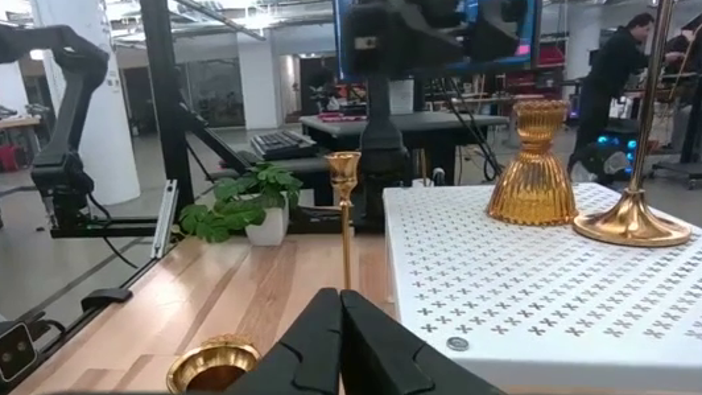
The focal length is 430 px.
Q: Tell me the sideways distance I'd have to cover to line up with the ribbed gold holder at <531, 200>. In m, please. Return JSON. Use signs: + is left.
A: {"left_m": -0.170}
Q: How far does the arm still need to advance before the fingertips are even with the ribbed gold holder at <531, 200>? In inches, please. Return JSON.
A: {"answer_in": 8.8}
